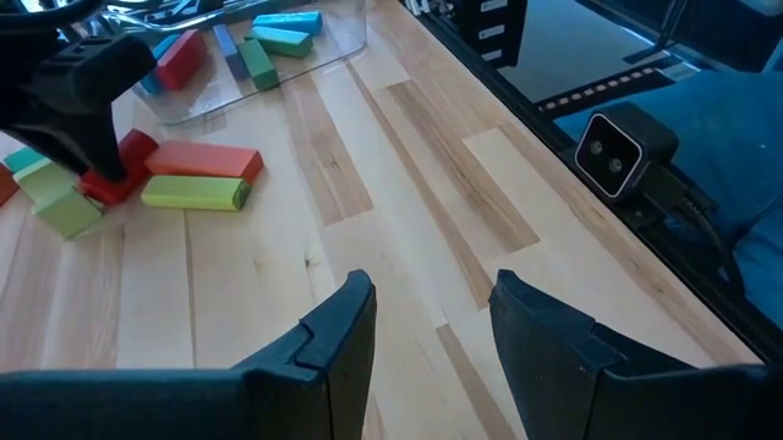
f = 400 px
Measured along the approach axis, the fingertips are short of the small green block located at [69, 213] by 172 mm.
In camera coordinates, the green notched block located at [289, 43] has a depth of 411 mm.
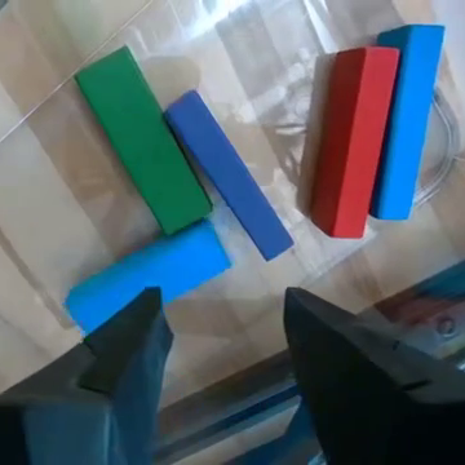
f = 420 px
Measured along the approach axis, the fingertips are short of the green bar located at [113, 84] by 71 mm.
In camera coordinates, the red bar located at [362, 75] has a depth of 155 mm.
